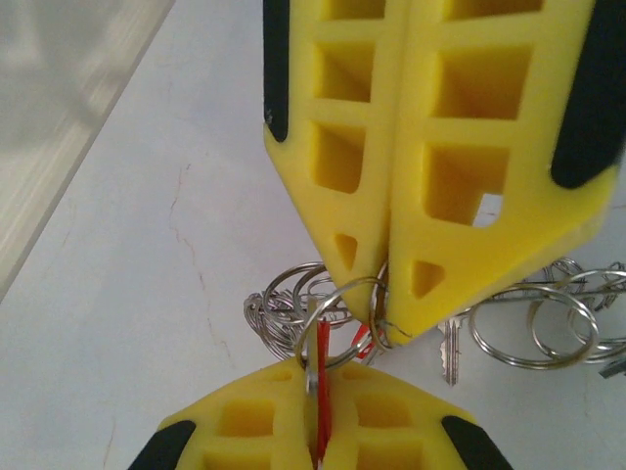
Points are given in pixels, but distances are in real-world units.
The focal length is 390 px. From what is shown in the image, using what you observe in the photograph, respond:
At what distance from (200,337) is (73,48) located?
471 millimetres

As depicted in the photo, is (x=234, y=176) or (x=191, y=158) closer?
(x=234, y=176)

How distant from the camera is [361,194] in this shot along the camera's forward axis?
58mm

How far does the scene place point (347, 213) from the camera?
0.197 feet

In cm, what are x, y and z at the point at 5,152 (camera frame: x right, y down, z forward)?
(-37.5, -10.0, 46.4)

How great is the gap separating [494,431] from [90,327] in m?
0.330

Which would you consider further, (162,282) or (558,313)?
(162,282)

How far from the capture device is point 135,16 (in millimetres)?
578

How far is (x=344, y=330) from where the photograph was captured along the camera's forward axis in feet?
0.733

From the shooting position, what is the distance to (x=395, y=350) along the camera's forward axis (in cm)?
20.6

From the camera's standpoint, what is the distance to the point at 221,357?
259 millimetres

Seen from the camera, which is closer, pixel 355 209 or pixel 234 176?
pixel 355 209

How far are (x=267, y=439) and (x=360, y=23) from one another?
0.203 ft

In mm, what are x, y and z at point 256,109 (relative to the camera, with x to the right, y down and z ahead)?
(-54, -119, 364)

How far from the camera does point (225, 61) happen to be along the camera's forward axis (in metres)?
0.435

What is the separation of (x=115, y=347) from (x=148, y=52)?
44.1 cm

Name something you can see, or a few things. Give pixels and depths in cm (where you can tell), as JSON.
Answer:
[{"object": "split ring", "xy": [342, 292]}, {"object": "white table", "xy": [117, 294], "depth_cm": 34.4}, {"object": "red-headed key", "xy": [324, 392], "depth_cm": 7.1}, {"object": "loose silver key", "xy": [447, 354], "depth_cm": 19.1}]

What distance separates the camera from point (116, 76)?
563 millimetres
